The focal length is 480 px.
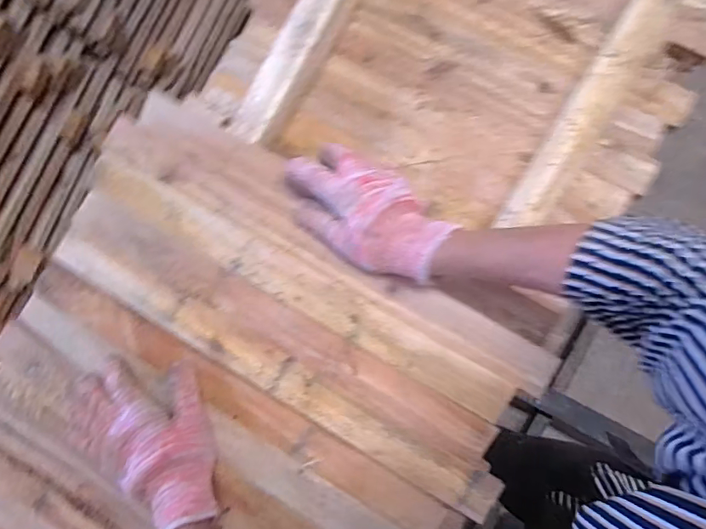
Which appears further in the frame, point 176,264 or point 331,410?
point 176,264

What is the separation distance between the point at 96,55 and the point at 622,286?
1.081 metres

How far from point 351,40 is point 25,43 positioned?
64.2cm

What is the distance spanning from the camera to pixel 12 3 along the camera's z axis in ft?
2.777

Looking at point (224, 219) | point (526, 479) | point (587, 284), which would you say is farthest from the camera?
point (526, 479)

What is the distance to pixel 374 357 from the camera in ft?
1.463

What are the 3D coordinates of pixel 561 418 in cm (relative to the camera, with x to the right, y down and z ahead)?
(51.6, 38.0, 111.9)

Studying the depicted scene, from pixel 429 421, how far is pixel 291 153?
351 mm

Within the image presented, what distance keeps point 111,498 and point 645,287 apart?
50.6 cm

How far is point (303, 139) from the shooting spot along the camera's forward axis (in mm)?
586

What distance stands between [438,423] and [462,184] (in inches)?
10.61

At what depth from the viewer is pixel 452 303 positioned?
448mm

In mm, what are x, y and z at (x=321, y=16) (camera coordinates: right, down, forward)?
(-33, -267, 562)

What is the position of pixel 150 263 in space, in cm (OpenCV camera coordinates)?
(-20.6, 0.2, 49.7)

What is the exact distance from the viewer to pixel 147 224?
0.503m

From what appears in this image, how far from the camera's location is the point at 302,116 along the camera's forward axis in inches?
23.08

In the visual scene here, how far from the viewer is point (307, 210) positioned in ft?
1.498

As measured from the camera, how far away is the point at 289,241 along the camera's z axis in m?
0.477

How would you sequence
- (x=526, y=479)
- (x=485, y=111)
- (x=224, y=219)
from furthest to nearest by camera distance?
(x=526, y=479) → (x=485, y=111) → (x=224, y=219)

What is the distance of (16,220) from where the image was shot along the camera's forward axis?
1.003 m

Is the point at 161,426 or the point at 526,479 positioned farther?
the point at 526,479

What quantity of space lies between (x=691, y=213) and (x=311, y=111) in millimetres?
1188

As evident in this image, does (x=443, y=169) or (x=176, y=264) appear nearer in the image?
(x=176, y=264)
